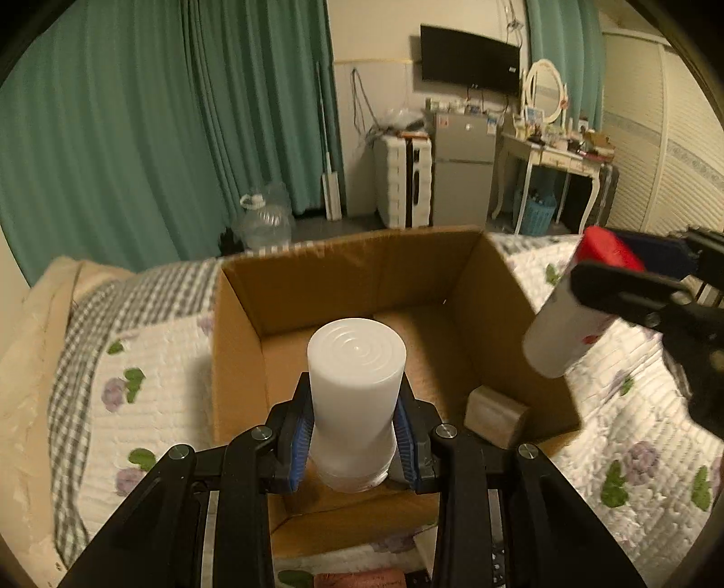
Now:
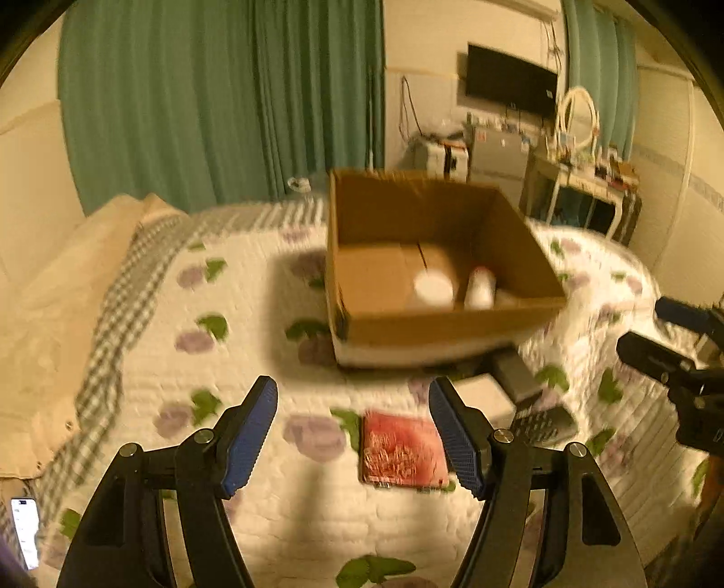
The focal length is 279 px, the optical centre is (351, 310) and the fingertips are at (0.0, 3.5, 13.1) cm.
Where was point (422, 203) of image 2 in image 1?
[367, 271]
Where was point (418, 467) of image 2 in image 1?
out of view
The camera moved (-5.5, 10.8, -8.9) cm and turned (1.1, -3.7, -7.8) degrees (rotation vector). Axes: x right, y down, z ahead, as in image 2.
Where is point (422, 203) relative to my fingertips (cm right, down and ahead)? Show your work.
In image 1: (367, 271)
Lens distortion: too large to triangulate
Depth ≈ 32.0 cm
Right of the camera ≈ 8.8 cm
Down from the camera ≈ -13.2 cm
From the fingertips = (right, down, depth) - fingertips = (8.8, -13.2, 32.0) - (0.0, 3.5, 13.1) = (8.8, -16.7, 18.9) cm
Between the fingers? no
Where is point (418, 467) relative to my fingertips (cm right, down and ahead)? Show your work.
In image 1: out of view, so can't triangulate
Depth ≈ 18.1 cm
Right of the camera ≈ 5.0 cm
Down from the camera ≈ 11.8 cm
From the fingertips = (right, down, depth) - fingertips = (5.0, 11.8, 18.1) - (0.0, 3.5, 13.1) = (5.0, 8.3, 5.0) cm
Between the fingers? no
